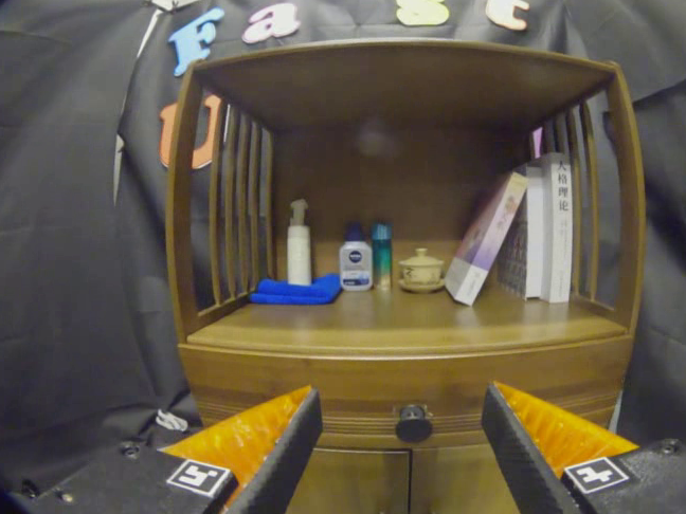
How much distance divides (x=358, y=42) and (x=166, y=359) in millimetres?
1279

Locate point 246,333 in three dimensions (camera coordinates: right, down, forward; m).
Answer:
(-0.123, 0.107, 0.403)

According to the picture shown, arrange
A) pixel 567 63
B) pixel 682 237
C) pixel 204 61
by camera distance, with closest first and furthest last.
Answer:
pixel 567 63, pixel 204 61, pixel 682 237

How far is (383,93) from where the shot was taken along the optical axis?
18.86 inches

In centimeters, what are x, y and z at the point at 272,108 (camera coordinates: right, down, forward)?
(-13.4, -29.5, 53.8)

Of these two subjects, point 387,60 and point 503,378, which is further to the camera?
point 387,60

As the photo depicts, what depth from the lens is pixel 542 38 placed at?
2.980 ft

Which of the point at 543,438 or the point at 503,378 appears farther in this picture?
the point at 503,378

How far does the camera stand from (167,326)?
109.2 centimetres

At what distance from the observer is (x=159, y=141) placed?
101.1 cm

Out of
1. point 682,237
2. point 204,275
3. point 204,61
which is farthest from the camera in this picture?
point 204,275

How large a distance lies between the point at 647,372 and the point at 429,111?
3.324 feet

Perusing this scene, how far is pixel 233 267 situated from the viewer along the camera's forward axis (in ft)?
1.713

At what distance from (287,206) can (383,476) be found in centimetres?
59.4

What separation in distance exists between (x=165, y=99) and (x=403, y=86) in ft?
3.443

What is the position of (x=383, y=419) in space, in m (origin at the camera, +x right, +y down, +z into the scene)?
(0.037, 0.204, 0.332)

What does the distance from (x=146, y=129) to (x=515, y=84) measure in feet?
3.899

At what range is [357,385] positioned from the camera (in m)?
0.335

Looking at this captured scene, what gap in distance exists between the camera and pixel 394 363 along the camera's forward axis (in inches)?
12.93

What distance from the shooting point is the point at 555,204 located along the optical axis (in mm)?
450

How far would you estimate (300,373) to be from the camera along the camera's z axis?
1.124 feet

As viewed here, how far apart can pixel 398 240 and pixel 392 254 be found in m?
0.035

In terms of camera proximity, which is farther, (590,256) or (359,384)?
(590,256)
